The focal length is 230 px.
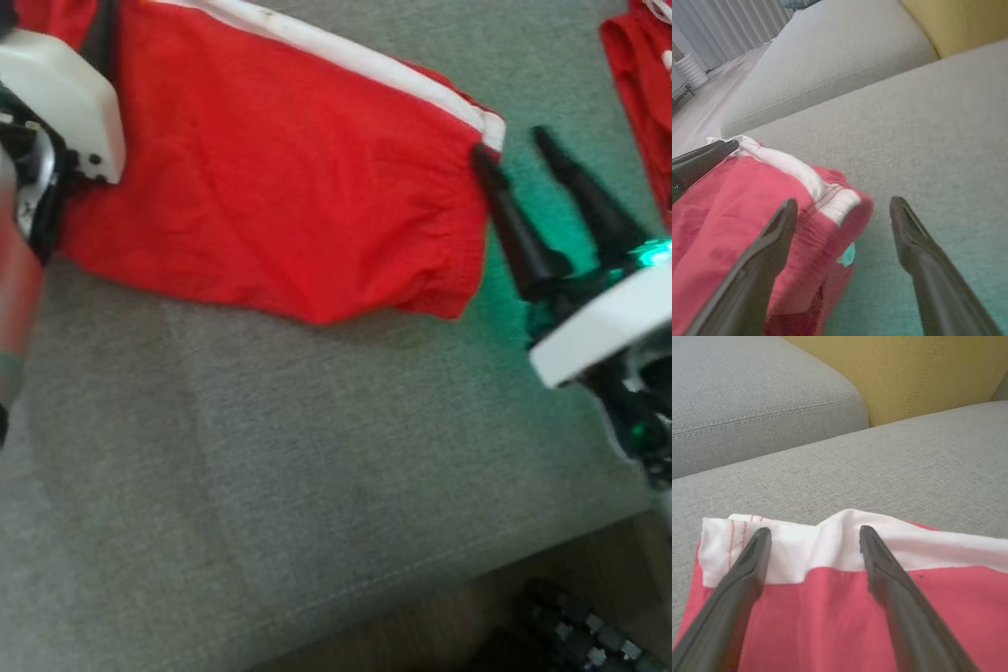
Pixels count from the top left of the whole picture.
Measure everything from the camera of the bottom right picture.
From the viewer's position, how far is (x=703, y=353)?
0.353m

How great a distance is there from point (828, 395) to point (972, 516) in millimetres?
324

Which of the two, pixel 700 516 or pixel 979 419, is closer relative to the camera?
pixel 700 516

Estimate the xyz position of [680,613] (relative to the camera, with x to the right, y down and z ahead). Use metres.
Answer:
(-0.069, 0.047, 0.088)

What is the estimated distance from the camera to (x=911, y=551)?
12.1cm

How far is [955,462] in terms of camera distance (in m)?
0.204

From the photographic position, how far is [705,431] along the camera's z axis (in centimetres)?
28.3

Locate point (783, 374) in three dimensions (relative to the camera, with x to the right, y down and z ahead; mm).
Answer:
(-93, -211, 370)

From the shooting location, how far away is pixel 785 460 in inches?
7.21

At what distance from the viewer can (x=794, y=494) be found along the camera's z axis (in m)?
0.152

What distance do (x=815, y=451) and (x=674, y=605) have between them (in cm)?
15.0

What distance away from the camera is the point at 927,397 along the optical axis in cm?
45.3

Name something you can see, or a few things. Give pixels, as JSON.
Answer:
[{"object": "white band", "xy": [935, 550]}]

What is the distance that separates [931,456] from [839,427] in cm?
24.7

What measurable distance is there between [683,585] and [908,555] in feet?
0.364

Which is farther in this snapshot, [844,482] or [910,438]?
[910,438]

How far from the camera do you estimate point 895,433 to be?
0.778ft

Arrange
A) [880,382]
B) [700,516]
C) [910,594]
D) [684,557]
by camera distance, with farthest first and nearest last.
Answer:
1. [880,382]
2. [700,516]
3. [684,557]
4. [910,594]
